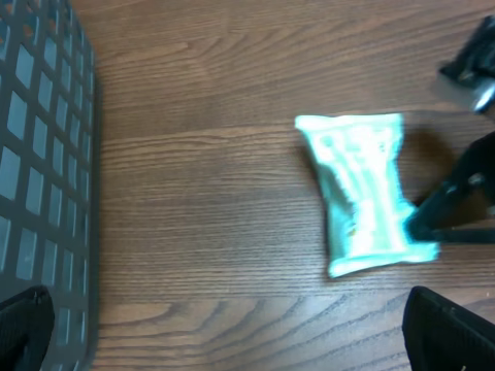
Query: The teal snack packet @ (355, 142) sits on which side of the fingers, left or right?
Result: Right.
Query: Advance the TCP 12 inches along its approach direction: would it remain short of the teal snack packet? (yes/no)
Result: No.
